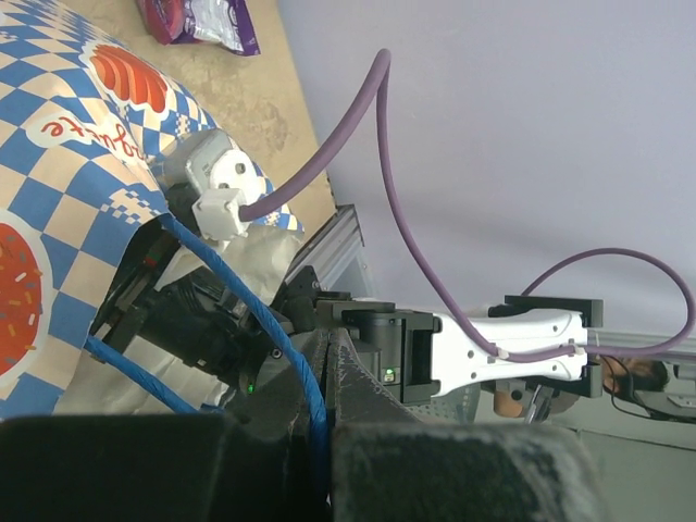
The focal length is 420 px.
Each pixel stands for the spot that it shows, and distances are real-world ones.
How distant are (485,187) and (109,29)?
1.928ft

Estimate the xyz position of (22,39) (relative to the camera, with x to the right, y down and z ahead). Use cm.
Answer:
(-13.5, -9.2, 17.1)

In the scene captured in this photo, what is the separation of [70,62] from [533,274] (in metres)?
0.785

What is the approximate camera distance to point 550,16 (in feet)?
1.876

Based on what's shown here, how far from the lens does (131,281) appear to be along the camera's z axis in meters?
0.217

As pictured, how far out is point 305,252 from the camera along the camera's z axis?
2.484 feet

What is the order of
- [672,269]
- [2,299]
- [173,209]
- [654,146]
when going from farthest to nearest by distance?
[672,269], [654,146], [173,209], [2,299]

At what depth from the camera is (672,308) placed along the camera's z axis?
726mm

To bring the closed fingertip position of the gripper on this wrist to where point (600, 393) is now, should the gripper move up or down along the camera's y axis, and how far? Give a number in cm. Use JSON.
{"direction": "down", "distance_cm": 9.6}

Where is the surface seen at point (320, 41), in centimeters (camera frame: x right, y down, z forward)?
(-5.7, -38.0, 71.6)

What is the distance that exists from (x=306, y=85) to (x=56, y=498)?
2.681 feet

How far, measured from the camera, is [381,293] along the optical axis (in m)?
0.985

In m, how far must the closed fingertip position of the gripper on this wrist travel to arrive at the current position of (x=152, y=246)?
0.128

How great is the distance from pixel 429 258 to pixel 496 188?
0.675 feet

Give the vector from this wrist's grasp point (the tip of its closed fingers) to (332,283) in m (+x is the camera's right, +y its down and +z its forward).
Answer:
(-0.033, 0.011, 0.666)

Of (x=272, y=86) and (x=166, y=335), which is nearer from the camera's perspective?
(x=166, y=335)

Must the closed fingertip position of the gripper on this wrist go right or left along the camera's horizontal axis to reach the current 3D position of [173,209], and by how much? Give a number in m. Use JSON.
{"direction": "left", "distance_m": 0.075}

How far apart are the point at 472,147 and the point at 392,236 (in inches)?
9.88

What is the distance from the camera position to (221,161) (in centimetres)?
20.4

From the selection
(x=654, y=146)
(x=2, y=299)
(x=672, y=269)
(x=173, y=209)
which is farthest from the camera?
(x=672, y=269)

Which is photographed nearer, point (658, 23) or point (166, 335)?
point (166, 335)

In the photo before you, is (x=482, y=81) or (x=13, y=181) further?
(x=482, y=81)

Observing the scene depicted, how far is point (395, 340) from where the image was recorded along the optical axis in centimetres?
29.3

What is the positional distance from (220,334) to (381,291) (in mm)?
741

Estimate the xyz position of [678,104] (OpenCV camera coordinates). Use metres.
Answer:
(0.441, -0.217, 0.568)

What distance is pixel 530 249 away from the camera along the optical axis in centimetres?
77.7

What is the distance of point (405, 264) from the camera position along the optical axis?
2.995ft
